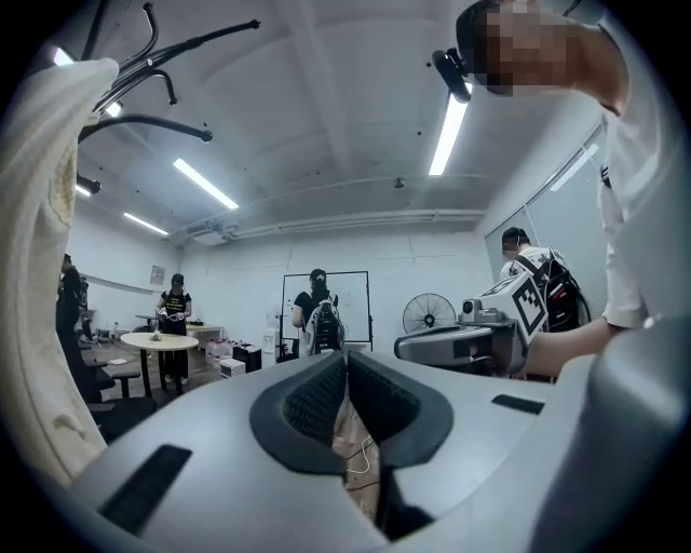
Question: Could you work out the distance between the spot at pixel (x=423, y=153) and the spot at pixel (x=310, y=228)?
A. 4.4 meters
B. 2.5 meters
Answer: B.

Question: Could you work out the distance between the spot at pixel (x=358, y=243) and the spot at pixel (x=400, y=248)?
A. 0.8 meters
B. 1.6 meters
C. 0.4 meters
Answer: A.

Question: Could you work out the distance between the spot at pixel (x=353, y=159) and the spot at pixel (x=439, y=287)?
A. 4.6 meters
B. 2.8 meters
Answer: B.

Question: What's the z-distance of the spot at pixel (x=423, y=153) from the camera?
A. 0.6 meters
B. 2.3 meters
C. 1.2 meters
D. 0.3 meters
Answer: B.

Question: How far into the scene is the spot at pixel (x=358, y=243), counting from the camera?
A. 6.5 meters
B. 3.2 meters
C. 4.5 meters
Answer: B.

Question: distance from camera to the spot at pixel (x=400, y=248)?
A. 1.1 meters
B. 3.0 meters
C. 1.8 meters
Answer: B.

